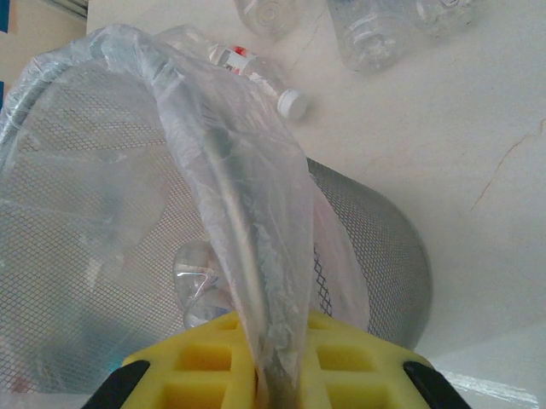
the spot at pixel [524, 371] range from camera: 26.3 centimeters
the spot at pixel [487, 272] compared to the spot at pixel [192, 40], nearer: the spot at pixel [487, 272]
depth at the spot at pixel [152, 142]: 19.3 centimeters
